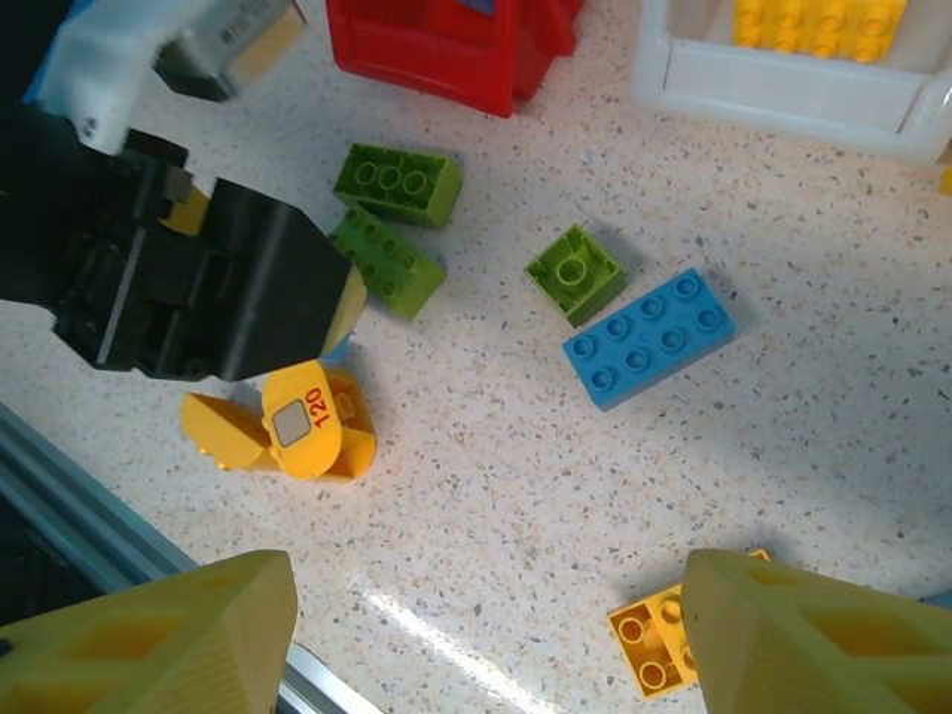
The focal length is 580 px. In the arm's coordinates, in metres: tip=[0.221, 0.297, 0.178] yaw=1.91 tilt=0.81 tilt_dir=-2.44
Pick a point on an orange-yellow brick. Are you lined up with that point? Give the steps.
Orange-yellow brick: pixel (655, 647)
Spot straight below the gripper: (627, 551)
Error right in the picture ≈ 0.009 m
Error up in the picture ≈ -0.034 m
Picture right, in the arm's axes = (cos(yaw), sin(yaw)) = (cos(1.91), sin(1.91)) = (-0.333, 0.943)
Picture up, in the arm's axes = (-sin(yaw), cos(yaw)) = (-0.943, -0.333)
Move = error right * picture right + error up * picture up = 0.009 * (-0.333, 0.943) + (-0.034) * (-0.943, -0.333) = (0.029, 0.020) m
New position = tip + move = (0.221, 0.297) + (0.029, 0.020) = (0.250, 0.317) m
Length of the move = sqrt(0.029^2 + 0.020^2) = 0.035 m
Lined up (within 0.02 m)? 0.035 >= 0.02, so no
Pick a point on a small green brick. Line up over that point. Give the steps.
Small green brick: pixel (574, 272)
Spot straight below the gripper: (627, 551)
Error right in the picture ≈ -0.012 m
Error up in the picture ≈ 0.120 m
Picture right, in the arm's axes = (cos(yaw), sin(yaw)) = (cos(1.91), sin(1.91)) = (-0.333, 0.943)
Picture up, in the arm's axes = (-sin(yaw), cos(yaw)) = (-0.943, -0.333)
Move = error right * picture right + error up * picture up = -0.012 * (-0.333, 0.943) + 0.120 * (-0.943, -0.333) = (-0.109, -0.051) m
New position = tip + move = (0.221, 0.297) + (-0.109, -0.051) = (0.112, 0.246) m
Length of the move = sqrt((-0.109)^2 + (-0.051)^2) = 0.120 m
Lined up before the move (within 0.02 m)? 0.120 >= 0.02, so no
